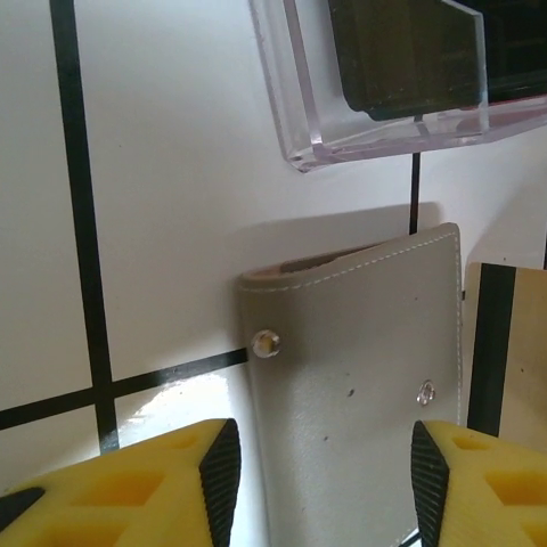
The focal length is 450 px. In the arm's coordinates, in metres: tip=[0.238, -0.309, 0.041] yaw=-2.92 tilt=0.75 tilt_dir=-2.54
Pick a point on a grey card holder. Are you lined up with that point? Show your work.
Grey card holder: at (356, 376)
Spot straight below the gripper: (256, 396)
Error right in the image ~ 0.030 m
Error up in the image ~ -0.001 m
Image right, in the arm's axes = (cos(yaw), sin(yaw)) = (cos(-2.92), sin(-2.92)) = (-0.976, -0.220)
Image up, in the arm's axes = (-sin(yaw), cos(yaw)) = (0.220, -0.976)
Move = error right * image right + error up * image up = 0.030 * (-0.976, -0.220) + (-0.001) * (0.220, -0.976) = (-0.029, -0.006) m
New position = tip + move = (0.238, -0.309) + (-0.029, -0.006) = (0.209, -0.315) m
Distance to move = sqrt((-0.029)**2 + (-0.006)**2) = 0.030 m
Lined up (within 0.02 m)? 0.030 >= 0.02, so no
